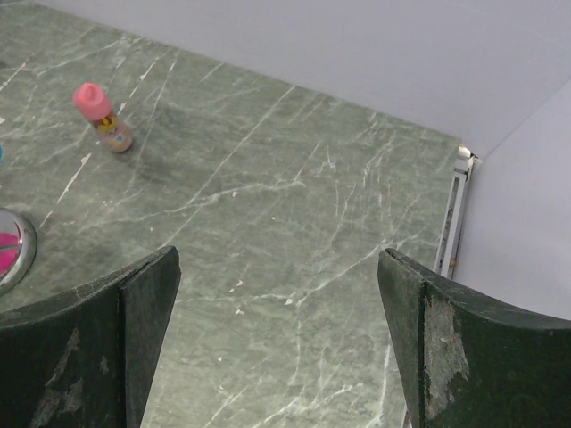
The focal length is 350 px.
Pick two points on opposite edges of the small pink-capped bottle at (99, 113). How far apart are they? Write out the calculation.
Physical span ≈ 12.4 cm
Endpoints: (81, 85), (124, 150)
Span in the image = √((124 − 81)² + (150 − 85)²) = 78 px
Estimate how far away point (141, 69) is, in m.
0.668
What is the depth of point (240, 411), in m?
0.458
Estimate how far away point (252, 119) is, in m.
0.636
